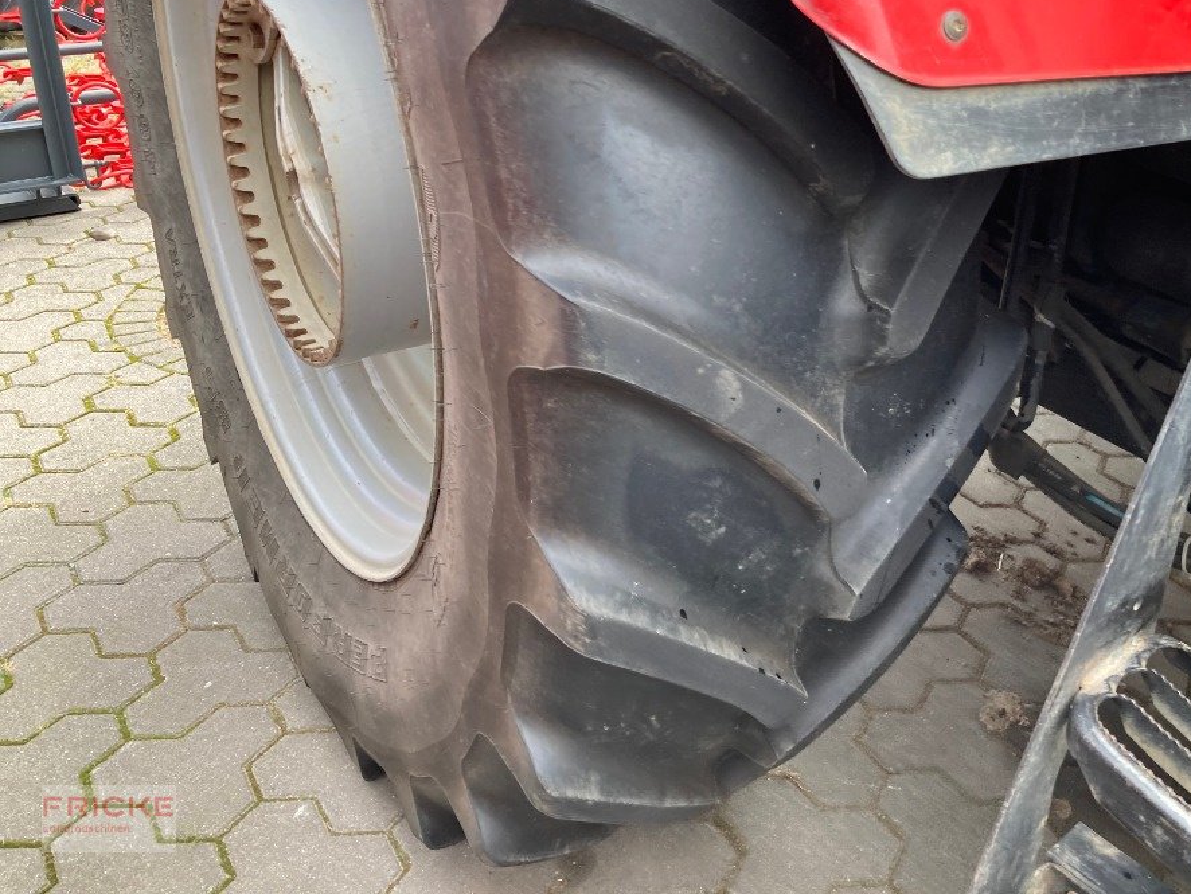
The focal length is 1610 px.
[request] The paving stone @ column 198, row 768 is how far from the camera? Answer in a sentence.
[reply] The camera is separated from the paving stone @ column 198, row 768 by 6.3 feet.
[request] The toothed gear ring is how far from the camera? Answer in a sentence.
[reply] The camera is separated from the toothed gear ring by 5.9 feet.
[request] The spot at pixel column 1159, row 16 is how far from the camera? Answer in a sentence.
[reply] The camera is separated from the spot at pixel column 1159, row 16 by 3.9 feet.
[request] The spot at pixel column 190, row 8 is how far from the camera? Answer in a sentence.
[reply] The camera is separated from the spot at pixel column 190, row 8 by 6.4 feet.
